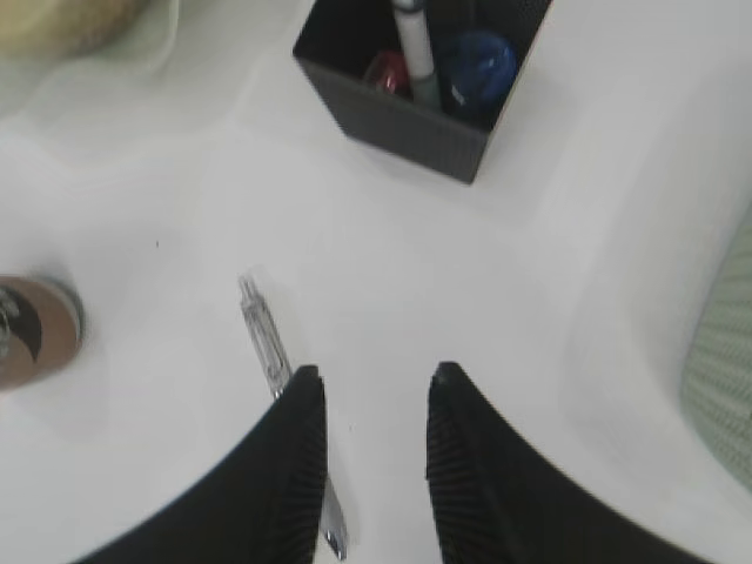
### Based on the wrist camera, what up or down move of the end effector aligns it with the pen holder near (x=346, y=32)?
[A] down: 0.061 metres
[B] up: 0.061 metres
[B]

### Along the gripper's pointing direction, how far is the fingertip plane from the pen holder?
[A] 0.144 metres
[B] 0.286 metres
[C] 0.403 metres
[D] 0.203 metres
[A]

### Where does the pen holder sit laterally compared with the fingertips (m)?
left: 0.008 metres

